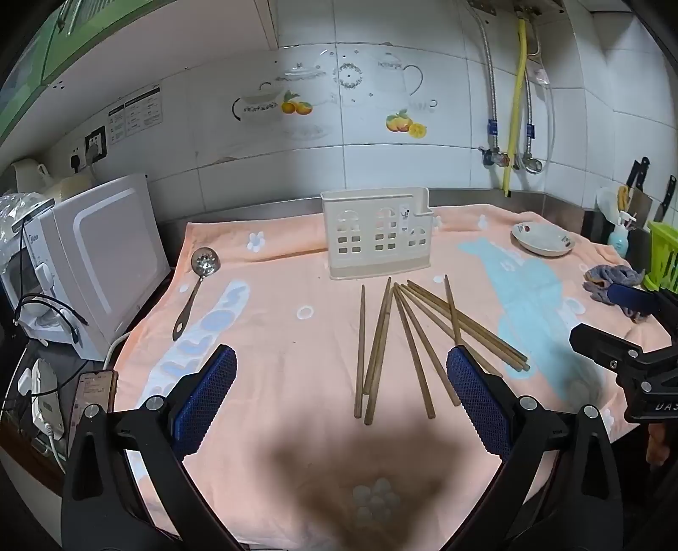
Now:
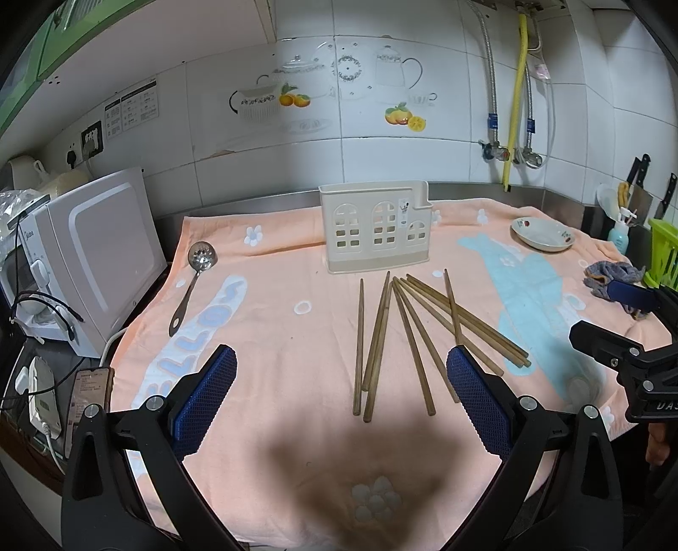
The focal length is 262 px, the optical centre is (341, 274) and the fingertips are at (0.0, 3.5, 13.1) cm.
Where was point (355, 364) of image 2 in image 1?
[356, 368]
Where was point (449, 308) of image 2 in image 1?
[449, 314]
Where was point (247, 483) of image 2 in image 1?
[248, 485]
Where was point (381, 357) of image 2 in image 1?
[382, 361]
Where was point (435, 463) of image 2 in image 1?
[435, 466]
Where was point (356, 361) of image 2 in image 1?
[357, 365]
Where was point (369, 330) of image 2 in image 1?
[370, 335]
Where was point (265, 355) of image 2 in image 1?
[267, 359]
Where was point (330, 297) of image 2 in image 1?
[332, 303]
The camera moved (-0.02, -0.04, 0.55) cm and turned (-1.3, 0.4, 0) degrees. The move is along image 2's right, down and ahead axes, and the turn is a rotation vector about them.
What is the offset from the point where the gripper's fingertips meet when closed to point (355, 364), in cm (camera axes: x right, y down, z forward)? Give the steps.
Same point in image 1: (356, 368)
Lens distortion: small
Without the rotation = (356, 368) rotated by (1.3, -0.4, 0) degrees = (354, 361)
Shift in y = 361 − 364 = -3 px, too small to triangulate
Estimated depth ≈ 27.5 cm
Right of the camera ≈ 1.5 cm
Down from the camera ≈ 9.9 cm
Offset = (right, down, depth) − fingertips = (1.5, 9.9, 27.5) − (0.0, 3.5, 13.1) = (1.5, 6.4, 14.4) cm
If I closed now, would that point be between the fingertips? no
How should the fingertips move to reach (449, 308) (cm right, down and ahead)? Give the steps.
Same point in image 1: (449, 314)
Lens distortion: small
Without the rotation = (449, 314) rotated by (1.3, -0.4, 0) degrees = (447, 308)
Shift in x = 447 − 449 = -2 px, too small to triangulate
Estimated depth ≈ 34.0 cm
Right of the camera ≈ 15.0 cm
Down from the camera ≈ 4.8 cm
Offset = (right, down, depth) − fingertips = (15.0, 4.8, 34.0) − (0.0, 3.5, 13.1) = (15.0, 1.3, 20.9) cm
If I closed now, would that point be between the fingertips? no
